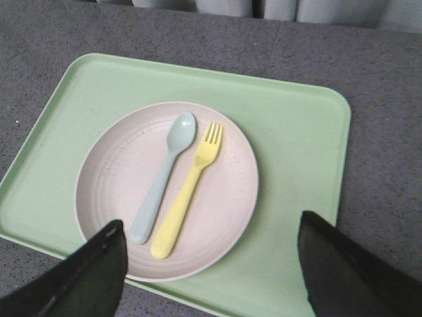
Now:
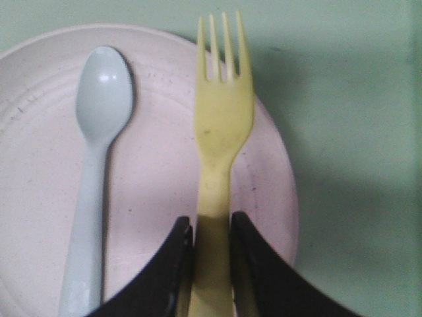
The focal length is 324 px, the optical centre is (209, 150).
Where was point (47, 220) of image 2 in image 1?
[139, 183]
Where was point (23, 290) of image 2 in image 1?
[117, 213]
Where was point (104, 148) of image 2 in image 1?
[175, 155]
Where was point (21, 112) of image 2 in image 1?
[142, 133]
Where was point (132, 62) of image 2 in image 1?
[198, 121]
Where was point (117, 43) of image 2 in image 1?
[193, 111]
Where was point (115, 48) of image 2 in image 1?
[192, 113]
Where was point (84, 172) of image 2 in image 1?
[162, 163]
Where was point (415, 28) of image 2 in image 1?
[341, 130]
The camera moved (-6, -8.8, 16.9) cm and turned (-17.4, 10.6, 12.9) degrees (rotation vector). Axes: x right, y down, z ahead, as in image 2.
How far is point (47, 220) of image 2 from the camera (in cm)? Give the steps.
Same point in image 1: (139, 183)
Lens distortion: small
With the camera's turn undone = (139, 183) rotated by (17.4, -10.6, -12.9) degrees = (71, 106)
Shift in y = 106 − 220 = -114 px
Pixels from centre = 106 − 150 = -44 px
Depth = (focal length × move down − pixels from centre × move ahead) ÷ shift = (324 × (-8.8) − (-44) × 16.9) ÷ (-114) = (-2851.2 − (-743.6)) ÷ (-114) = -2107.6 ÷ (-114) = 18.5 cm
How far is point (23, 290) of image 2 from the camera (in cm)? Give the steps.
Same point in image 1: (117, 213)
Lens distortion: small
With the camera's turn undone = (117, 213) rotated by (17.4, -10.6, -12.9) degrees = (57, 142)
Shift in y = 142 − 290 = -148 px
Pixels from centre = 142 − 150 = -8 px
Depth = (focal length × move down − pixels from centre × move ahead) ÷ shift = (324 × (-8.8) − (-8) × 16.9) ÷ (-148) = (-2851.2 − (-135.2)) ÷ (-148) = -2716 ÷ (-148) = 18.4 cm
